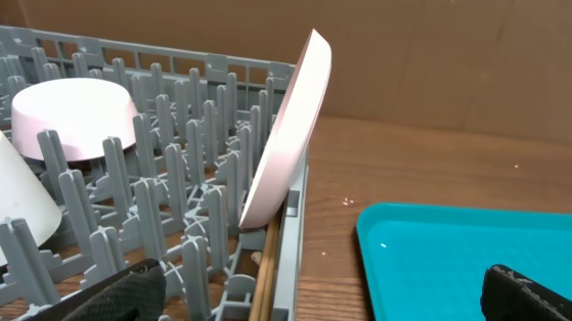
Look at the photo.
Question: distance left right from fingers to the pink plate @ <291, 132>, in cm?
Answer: 2.3 centimeters to the left.

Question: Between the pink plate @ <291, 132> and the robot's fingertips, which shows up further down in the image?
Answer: The robot's fingertips.

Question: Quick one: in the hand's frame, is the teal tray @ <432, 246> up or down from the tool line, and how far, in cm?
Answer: 16.4 centimeters down.

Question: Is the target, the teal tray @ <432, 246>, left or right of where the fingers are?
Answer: Right.

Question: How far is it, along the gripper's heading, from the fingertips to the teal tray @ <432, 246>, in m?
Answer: 0.204 meters.

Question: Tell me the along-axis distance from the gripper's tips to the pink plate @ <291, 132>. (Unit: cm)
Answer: 14.2 centimeters.

